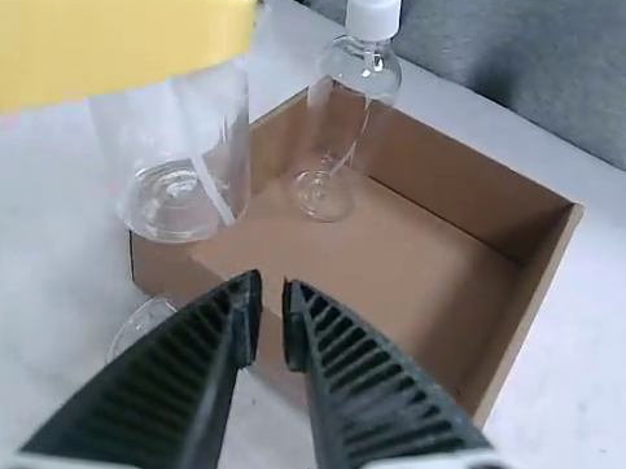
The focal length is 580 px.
Depth comparison of the spot at pixel 415,259 and the spot at pixel 131,378: the farther is the spot at pixel 415,259.
The camera is separated from the spot at pixel 411,412 by 92 mm.
As the crow flies, the spot at pixel 270,248 to the spot at pixel 131,378 is 234 mm.
The distance of the spot at pixel 433,17 from the spot at pixel 411,412 is about 432 mm.
The camera sees the spot at pixel 270,248 at a depth of 333 mm.
Of the spot at pixel 555,310 and the spot at pixel 433,17, the camera is closer to the spot at pixel 555,310.
The estimated distance from the spot at pixel 555,310 to the spot at pixel 259,375 is 191 mm.
